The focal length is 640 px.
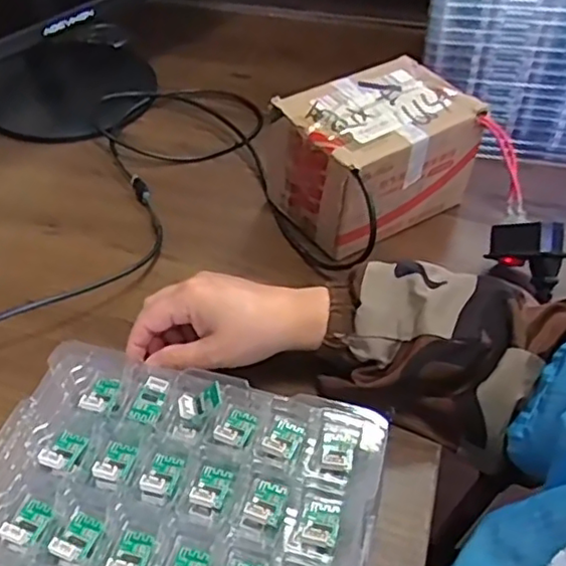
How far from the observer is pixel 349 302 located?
1.374 feet

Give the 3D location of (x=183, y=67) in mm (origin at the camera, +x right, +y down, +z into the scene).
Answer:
(-118, -251, 775)

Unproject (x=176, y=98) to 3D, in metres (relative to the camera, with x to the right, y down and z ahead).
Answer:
(-0.116, -0.197, 0.704)

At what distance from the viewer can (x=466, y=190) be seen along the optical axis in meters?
0.61

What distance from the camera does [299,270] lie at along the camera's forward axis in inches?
21.09

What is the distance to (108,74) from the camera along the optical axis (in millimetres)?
745

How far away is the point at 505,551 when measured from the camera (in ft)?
1.02

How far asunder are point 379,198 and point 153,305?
8.06 inches

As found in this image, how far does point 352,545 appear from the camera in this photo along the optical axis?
1.062 feet

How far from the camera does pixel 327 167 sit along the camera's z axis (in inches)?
19.57

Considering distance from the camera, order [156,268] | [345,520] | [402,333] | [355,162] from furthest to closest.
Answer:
[156,268] > [355,162] > [402,333] > [345,520]

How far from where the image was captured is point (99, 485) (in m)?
0.34

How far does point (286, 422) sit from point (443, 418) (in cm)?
10.8

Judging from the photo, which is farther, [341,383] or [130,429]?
[341,383]

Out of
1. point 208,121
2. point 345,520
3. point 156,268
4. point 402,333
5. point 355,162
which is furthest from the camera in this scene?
point 208,121

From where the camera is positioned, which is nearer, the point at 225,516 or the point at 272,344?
the point at 225,516

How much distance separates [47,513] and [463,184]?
0.46m

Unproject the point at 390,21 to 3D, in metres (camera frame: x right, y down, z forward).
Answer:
(0.130, -0.320, 0.840)

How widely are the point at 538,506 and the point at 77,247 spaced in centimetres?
40.7

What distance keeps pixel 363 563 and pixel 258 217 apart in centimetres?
33.8

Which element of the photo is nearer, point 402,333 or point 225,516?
point 225,516

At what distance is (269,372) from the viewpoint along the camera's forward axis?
0.45 m

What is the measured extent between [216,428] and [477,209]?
0.34m
